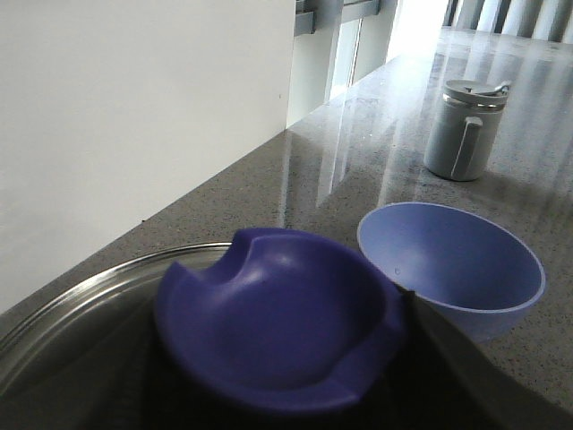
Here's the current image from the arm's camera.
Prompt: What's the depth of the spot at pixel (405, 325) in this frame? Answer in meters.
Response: 0.098 m.

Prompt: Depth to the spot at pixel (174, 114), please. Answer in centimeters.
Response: 46.2 cm.

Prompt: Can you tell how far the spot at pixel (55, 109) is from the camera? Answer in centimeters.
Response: 33.5 cm.

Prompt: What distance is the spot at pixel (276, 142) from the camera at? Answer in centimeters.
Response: 68.6 cm.

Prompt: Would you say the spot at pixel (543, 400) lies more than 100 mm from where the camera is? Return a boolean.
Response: False

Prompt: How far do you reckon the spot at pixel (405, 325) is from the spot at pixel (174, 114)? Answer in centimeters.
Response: 40.8 cm.

